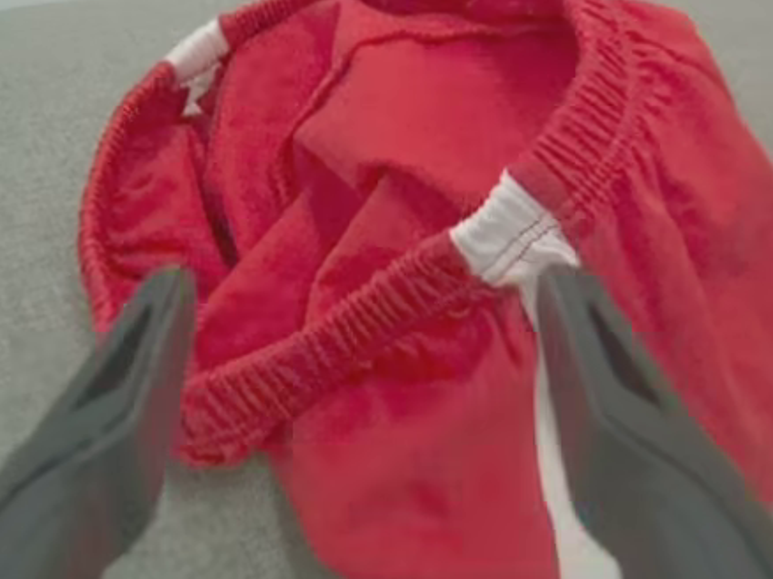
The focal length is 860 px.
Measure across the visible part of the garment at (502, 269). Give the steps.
Actual size: about 14.7 cm
Edge pixels: (196, 467), (742, 115)
Size in pixels = sqrt((742 - 196)^2 + (467 - 115)^2) = 650 px
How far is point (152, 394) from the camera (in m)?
0.09
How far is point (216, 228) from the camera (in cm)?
24.1
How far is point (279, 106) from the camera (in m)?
0.24
